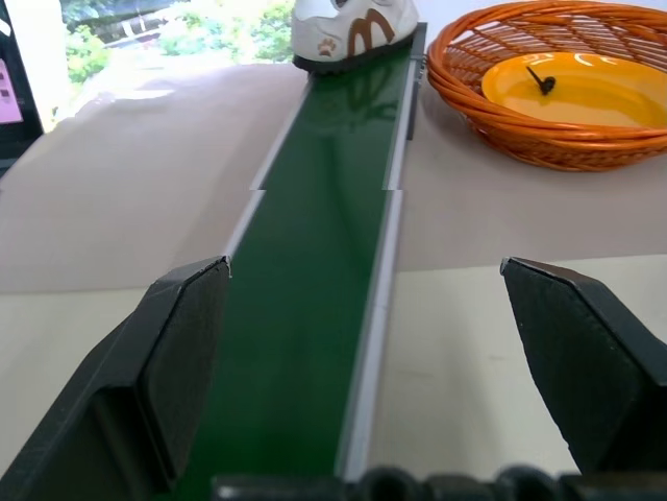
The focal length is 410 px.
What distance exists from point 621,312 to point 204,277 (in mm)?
78

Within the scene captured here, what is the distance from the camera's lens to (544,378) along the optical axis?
84mm

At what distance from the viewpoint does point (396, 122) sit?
0.304 meters

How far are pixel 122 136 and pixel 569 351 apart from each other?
524 millimetres

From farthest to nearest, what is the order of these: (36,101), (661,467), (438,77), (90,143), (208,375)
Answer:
(36,101)
(90,143)
(438,77)
(208,375)
(661,467)

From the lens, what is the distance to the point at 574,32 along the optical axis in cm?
45.9

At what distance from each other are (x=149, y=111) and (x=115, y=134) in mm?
58

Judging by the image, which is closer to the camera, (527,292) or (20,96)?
(527,292)

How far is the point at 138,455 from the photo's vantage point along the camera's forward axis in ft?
0.211

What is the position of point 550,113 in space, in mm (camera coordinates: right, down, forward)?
(216, -137, 401)

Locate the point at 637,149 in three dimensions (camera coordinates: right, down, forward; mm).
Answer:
(220, -74, 292)

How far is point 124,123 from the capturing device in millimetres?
504

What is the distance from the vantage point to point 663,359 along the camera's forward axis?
2.43 inches

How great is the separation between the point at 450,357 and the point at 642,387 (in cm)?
18.4

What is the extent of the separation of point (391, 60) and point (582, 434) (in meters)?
0.387

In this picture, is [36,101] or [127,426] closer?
[127,426]

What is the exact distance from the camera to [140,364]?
0.060 metres

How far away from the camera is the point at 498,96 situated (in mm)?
399

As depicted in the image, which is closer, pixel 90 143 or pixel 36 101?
pixel 90 143

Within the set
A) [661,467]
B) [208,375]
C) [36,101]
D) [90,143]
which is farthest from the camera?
[36,101]

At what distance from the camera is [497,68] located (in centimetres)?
42.4

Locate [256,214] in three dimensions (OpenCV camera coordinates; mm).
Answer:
(-43, -22, 239)
